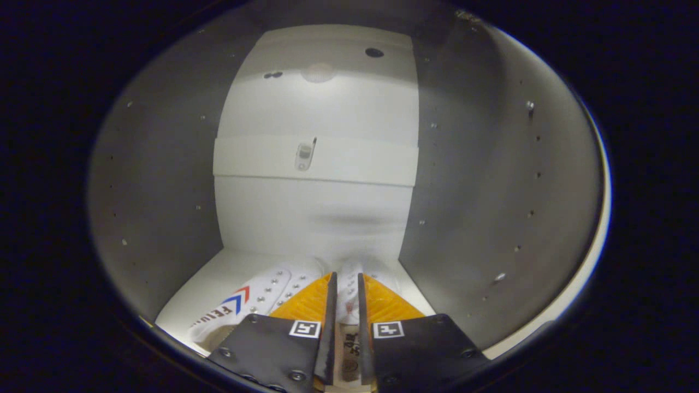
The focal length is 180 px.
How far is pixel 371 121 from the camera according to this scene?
238mm

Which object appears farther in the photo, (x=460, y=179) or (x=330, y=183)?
(x=330, y=183)

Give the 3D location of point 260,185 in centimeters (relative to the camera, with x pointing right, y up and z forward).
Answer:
(-14.0, 3.1, 24.3)

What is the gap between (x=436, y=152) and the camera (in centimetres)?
20.0

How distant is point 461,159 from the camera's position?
154 mm

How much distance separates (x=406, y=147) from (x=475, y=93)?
5.74 inches

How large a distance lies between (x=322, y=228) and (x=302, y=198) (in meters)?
0.061

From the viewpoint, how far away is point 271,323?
61 millimetres

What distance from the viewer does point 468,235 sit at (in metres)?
0.140

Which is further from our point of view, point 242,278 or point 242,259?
point 242,259

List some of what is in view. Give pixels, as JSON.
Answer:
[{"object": "shoe cabinet", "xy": [163, 180]}]

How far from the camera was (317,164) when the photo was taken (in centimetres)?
24.4

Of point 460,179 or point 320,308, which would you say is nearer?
point 320,308

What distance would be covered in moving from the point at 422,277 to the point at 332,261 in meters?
0.148

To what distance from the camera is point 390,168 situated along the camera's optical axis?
254mm

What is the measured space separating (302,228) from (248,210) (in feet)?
0.310

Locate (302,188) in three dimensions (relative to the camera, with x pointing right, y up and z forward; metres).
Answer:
(-0.074, 0.026, 0.250)

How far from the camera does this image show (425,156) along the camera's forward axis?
0.228 m
